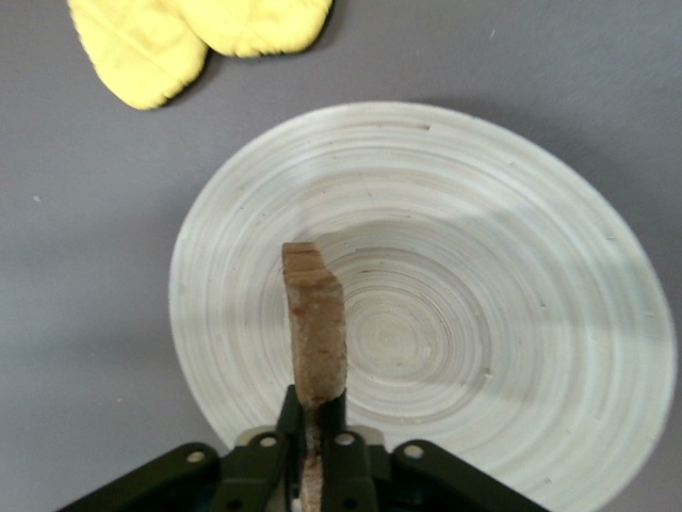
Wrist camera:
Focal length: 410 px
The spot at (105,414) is 0 cm above the tabletop.
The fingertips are 13 cm off the tabletop.
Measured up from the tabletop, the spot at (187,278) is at 3 cm.
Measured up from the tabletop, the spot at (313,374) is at 15 cm.
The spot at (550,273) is 2 cm above the tabletop.
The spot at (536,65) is 0 cm above the tabletop.
